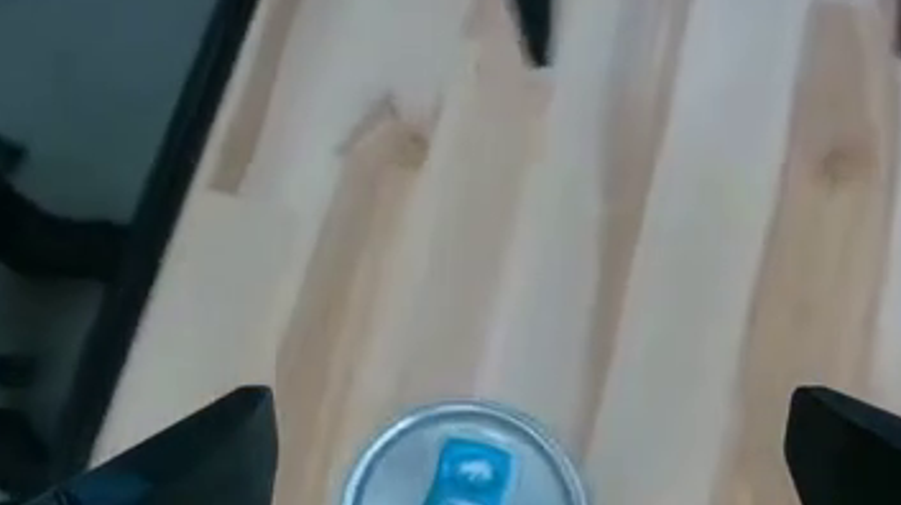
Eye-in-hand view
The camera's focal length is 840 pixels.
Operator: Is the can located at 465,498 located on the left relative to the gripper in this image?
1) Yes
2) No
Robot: 1
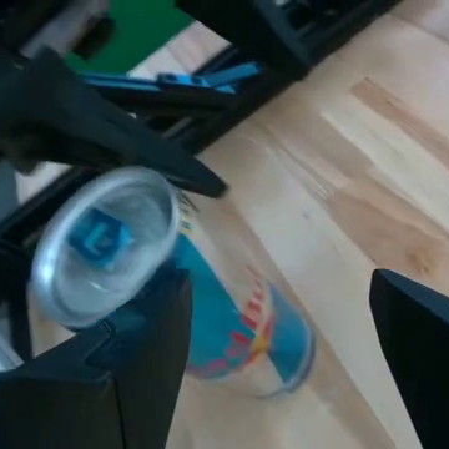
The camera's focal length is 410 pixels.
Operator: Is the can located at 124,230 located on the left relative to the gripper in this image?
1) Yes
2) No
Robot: 1
